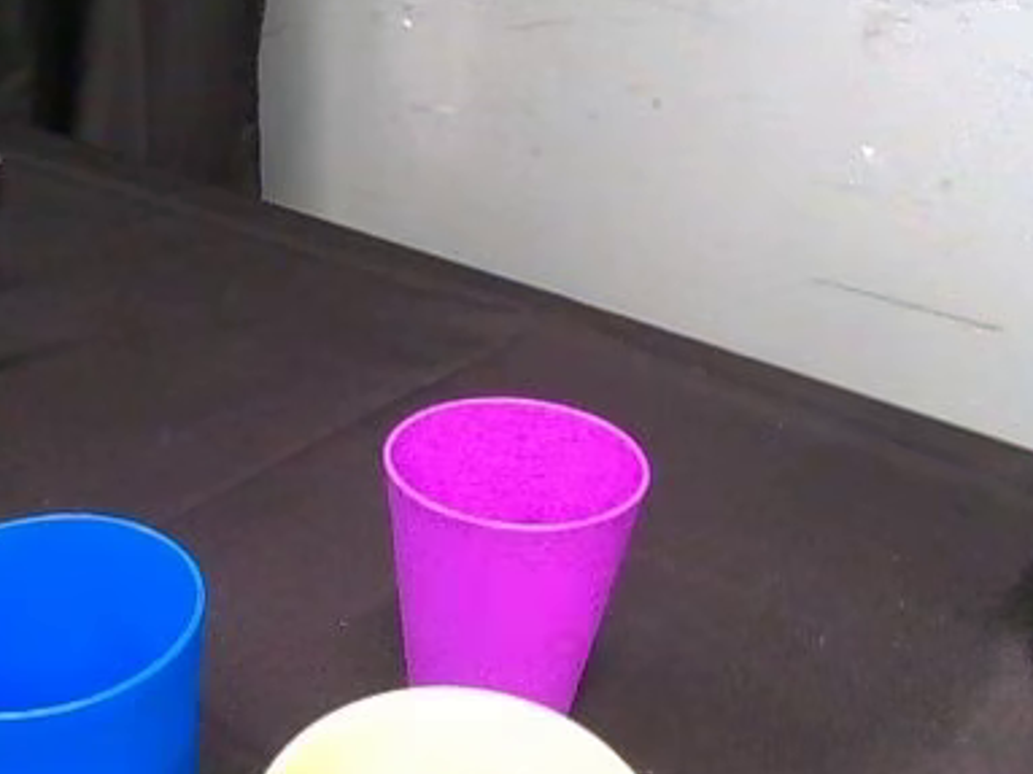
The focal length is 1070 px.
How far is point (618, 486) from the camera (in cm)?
26.7
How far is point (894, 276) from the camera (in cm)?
68.2
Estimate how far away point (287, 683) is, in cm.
31.0
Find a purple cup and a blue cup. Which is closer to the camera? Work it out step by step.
Purple cup: pixel (519, 494), depth ≈ 29.8 cm
Blue cup: pixel (33, 648), depth ≈ 24.3 cm
Depths: 24.3 < 29.8
Closer to the camera: blue cup
